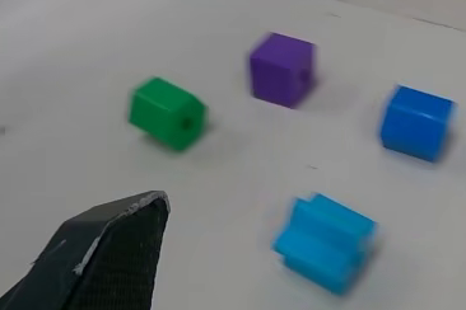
Operator: Which side of the bright blue plastic block at 325,239, left or right from the camera's view, is nearer to the green block at 167,112 for a hand to reach in?
Robot: left
Operator: If the camera image were flipped horizontally, on which side of the green block at 167,112 would the bright blue plastic block at 325,239 appear, right or left?
Robot: left
Operator: After turning the picture upside down, would the green block at 167,112 end up nearer the bottom edge than the bright blue plastic block at 325,239?
Robot: yes
